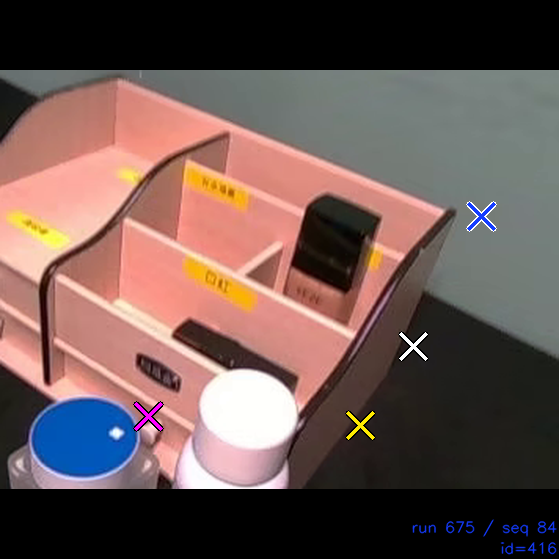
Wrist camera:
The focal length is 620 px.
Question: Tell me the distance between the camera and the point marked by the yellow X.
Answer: About 0.42 m from the camera.

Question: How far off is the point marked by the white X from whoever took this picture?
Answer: Roughly 0.50 m.

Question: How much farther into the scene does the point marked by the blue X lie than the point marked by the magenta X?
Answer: Roughly 0.19 m.

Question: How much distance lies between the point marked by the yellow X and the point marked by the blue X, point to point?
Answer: Roughly 0.23 m.

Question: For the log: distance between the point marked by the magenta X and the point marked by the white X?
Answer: Straight line: 0.24 m.

